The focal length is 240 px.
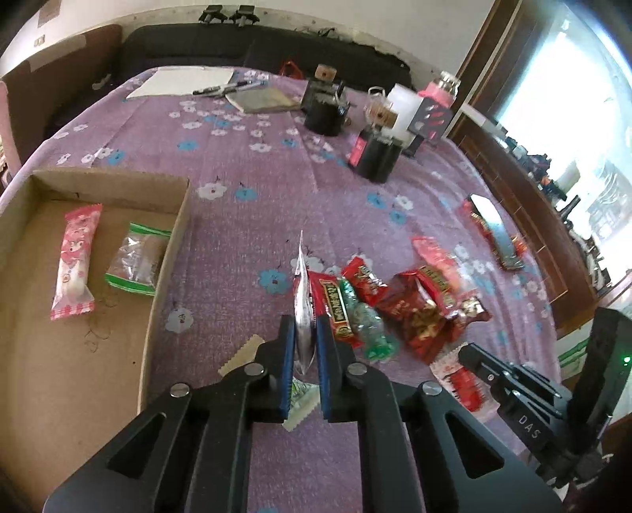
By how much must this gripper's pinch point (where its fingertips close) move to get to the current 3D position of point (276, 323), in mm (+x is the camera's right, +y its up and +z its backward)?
(-19, -9, -30)

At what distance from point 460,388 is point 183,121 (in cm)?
43.8

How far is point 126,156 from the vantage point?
0.660 ft

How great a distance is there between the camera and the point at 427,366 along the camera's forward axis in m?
0.172

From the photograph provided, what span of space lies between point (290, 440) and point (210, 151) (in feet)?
0.911

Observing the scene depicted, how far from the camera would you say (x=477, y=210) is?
1.104 ft

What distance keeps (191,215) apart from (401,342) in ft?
0.663

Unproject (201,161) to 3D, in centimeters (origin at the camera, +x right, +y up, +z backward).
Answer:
(-10.9, 10.4, -22.6)

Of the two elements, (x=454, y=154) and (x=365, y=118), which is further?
(x=454, y=154)

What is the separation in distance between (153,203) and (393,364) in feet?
0.744

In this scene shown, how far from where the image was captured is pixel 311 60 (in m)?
1.008

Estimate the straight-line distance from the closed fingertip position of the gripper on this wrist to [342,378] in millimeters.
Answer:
58

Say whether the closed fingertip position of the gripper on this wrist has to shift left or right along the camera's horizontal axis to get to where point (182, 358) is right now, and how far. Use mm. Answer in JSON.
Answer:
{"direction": "left", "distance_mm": 75}

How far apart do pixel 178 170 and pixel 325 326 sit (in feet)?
0.684

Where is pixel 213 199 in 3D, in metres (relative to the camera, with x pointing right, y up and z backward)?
(-0.081, 0.053, -0.202)

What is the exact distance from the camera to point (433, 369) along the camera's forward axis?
0.171 metres

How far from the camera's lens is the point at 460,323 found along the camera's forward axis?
0.606 feet

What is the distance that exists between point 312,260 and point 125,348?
0.509 ft

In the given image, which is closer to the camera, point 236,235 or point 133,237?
point 133,237

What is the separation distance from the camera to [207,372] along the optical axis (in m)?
0.129

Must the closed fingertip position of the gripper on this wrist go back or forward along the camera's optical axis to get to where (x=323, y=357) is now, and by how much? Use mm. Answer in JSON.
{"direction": "back", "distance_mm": 45}

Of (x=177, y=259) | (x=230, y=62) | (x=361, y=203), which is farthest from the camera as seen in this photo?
(x=230, y=62)

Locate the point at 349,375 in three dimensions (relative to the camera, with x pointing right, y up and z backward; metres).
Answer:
(0.015, -0.038, -0.072)

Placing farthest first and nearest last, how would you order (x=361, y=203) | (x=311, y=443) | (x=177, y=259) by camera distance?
(x=361, y=203), (x=177, y=259), (x=311, y=443)

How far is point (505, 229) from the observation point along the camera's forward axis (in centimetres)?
34.2

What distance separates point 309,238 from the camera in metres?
0.209
